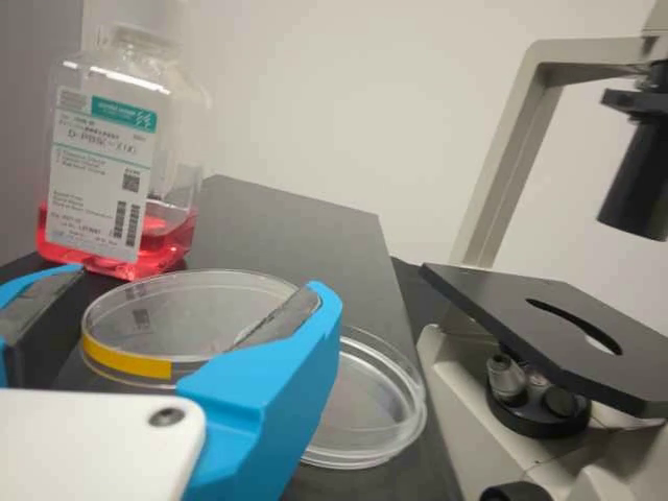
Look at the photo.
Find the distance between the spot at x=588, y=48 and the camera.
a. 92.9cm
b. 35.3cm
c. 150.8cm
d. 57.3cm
b. 35.3cm

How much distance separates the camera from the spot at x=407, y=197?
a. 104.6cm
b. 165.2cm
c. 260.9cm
a. 104.6cm

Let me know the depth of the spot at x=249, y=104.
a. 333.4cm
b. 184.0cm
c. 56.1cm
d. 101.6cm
d. 101.6cm

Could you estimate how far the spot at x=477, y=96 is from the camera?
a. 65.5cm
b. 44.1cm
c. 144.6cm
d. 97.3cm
d. 97.3cm

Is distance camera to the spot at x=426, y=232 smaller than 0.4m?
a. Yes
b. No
b. No

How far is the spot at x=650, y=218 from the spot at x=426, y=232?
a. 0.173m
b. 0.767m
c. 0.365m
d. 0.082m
b. 0.767m

